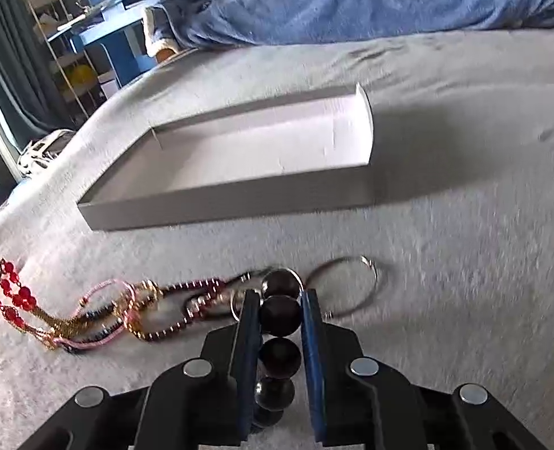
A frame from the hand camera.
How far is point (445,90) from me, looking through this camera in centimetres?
Around 41.0 cm.

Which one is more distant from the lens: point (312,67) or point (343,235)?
Point (312,67).

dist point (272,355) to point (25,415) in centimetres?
Around 21.1 cm.

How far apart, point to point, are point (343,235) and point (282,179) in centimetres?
Around 6.1 cm.

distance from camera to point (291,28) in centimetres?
Around 89.3 cm.

